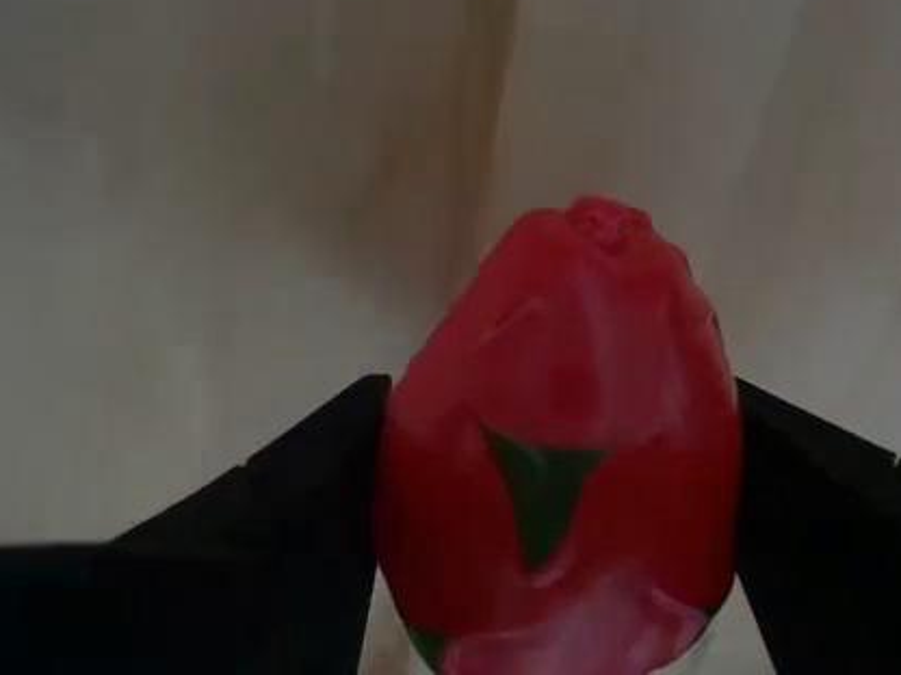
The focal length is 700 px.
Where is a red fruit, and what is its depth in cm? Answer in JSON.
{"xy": [557, 461], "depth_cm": 7.2}
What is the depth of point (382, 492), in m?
0.087
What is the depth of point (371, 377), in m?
0.102
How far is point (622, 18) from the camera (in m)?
0.102
